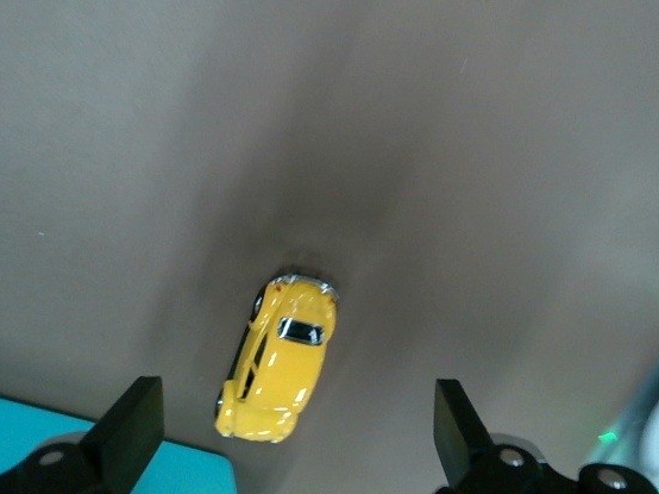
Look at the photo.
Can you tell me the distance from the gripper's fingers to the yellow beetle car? 7.5 cm.
